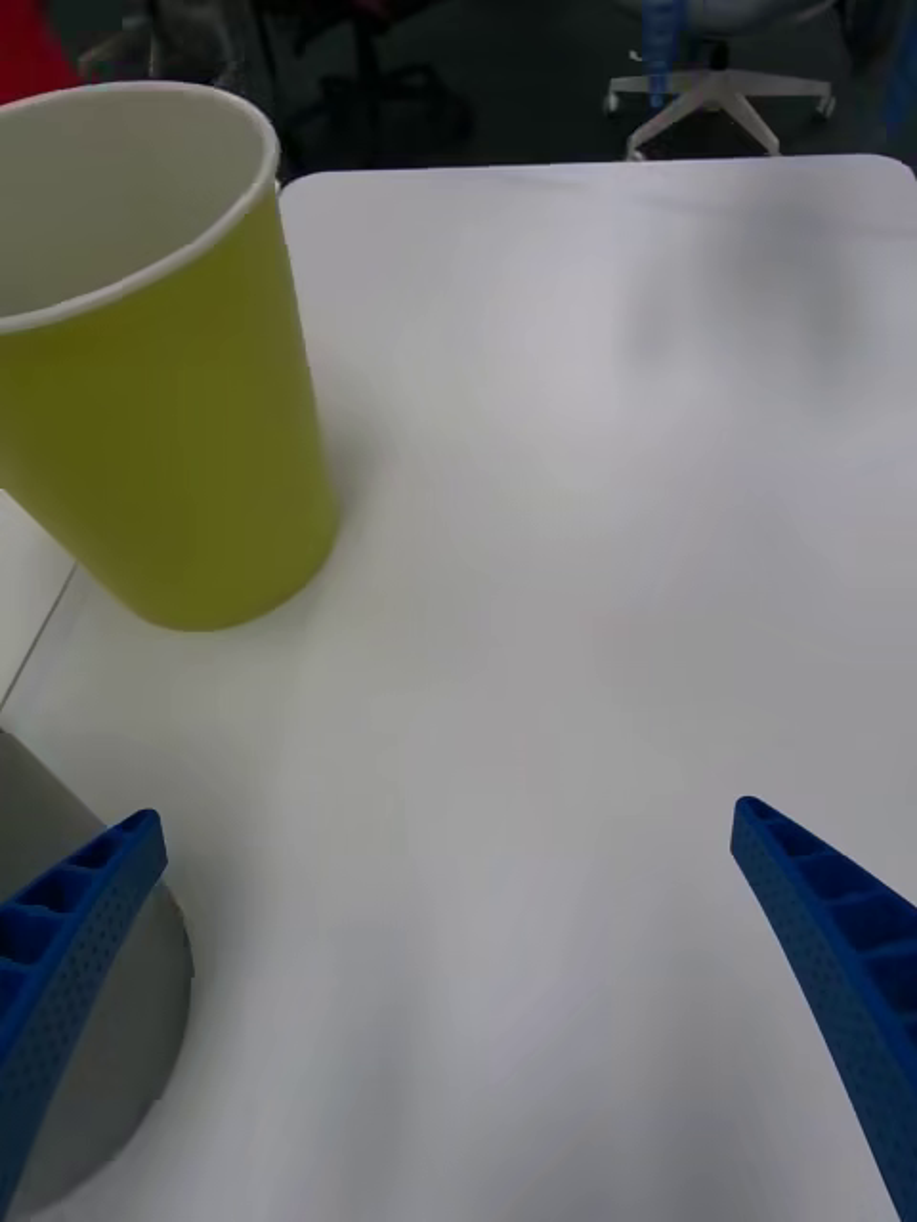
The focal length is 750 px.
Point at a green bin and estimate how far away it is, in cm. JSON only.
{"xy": [170, 421], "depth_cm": 32.3}
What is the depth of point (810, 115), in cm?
230.7
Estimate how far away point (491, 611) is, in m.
0.445
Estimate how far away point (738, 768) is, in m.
0.376
